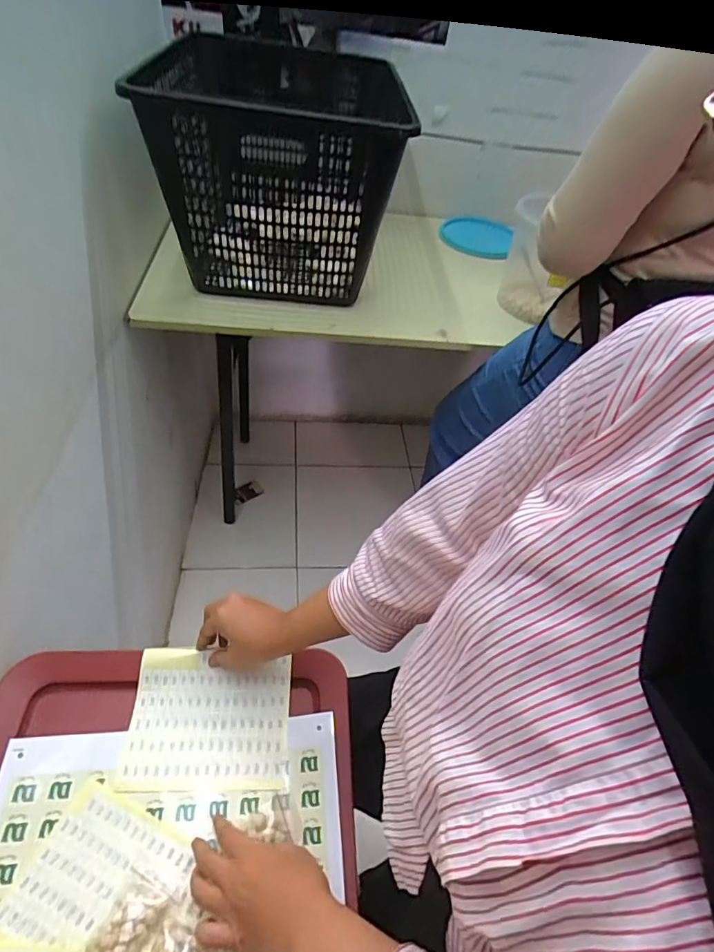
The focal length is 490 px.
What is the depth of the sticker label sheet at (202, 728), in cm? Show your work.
Opposite edges: (130, 719), (288, 719)
Real span ≈ 17.0 cm
Span in the image = 288 - 130 = 158 px
Distance = focal length × real span / span in the image = 490 × 17.0 / 158 = 52.7 cm
